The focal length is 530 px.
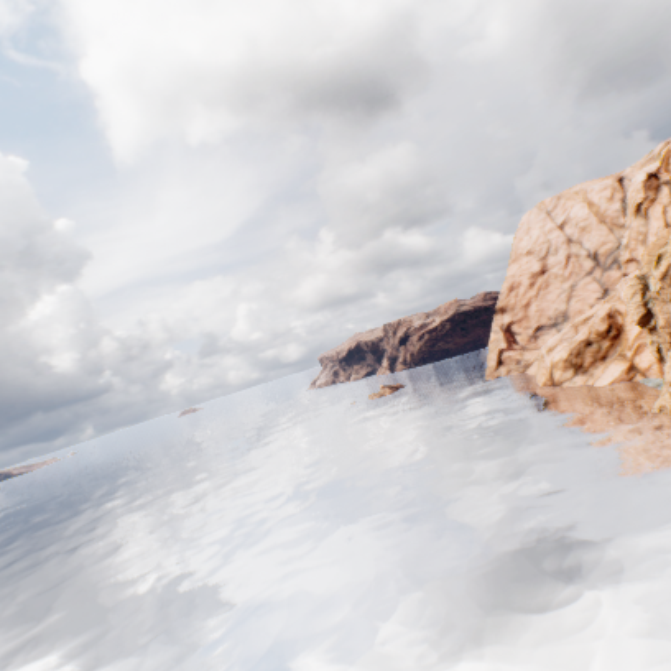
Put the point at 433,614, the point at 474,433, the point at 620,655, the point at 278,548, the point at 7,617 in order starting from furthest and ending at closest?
the point at 474,433, the point at 7,617, the point at 278,548, the point at 433,614, the point at 620,655

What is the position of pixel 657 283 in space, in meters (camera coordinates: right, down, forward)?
(28.63, -4.66, 48.96)

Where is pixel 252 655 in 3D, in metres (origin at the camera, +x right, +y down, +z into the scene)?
(-4.32, 16.21, 26.85)

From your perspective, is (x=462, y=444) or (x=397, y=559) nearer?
(x=397, y=559)

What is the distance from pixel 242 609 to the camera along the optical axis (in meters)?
32.4

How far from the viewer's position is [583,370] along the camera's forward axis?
6662cm

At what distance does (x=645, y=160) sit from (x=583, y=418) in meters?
50.6

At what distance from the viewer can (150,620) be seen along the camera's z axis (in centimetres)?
3480

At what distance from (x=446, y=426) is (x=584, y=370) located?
1819 cm

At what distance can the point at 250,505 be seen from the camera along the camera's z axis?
56.8 m

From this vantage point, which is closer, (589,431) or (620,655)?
(620,655)

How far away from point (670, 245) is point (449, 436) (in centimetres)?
2819

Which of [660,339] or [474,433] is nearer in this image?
[660,339]

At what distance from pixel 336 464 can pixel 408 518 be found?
997 inches

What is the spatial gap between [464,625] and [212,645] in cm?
1406

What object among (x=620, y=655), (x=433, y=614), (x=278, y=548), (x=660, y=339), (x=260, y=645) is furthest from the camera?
(x=660, y=339)

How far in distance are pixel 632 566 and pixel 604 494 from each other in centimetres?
895

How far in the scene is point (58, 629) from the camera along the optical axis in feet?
125

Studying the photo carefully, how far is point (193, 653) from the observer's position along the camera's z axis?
2881 centimetres

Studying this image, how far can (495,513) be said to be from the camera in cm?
3536

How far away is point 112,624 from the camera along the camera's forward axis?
36135 mm

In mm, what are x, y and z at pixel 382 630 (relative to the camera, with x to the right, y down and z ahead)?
(2132, 14147, 25751)

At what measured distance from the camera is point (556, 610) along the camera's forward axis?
921 inches
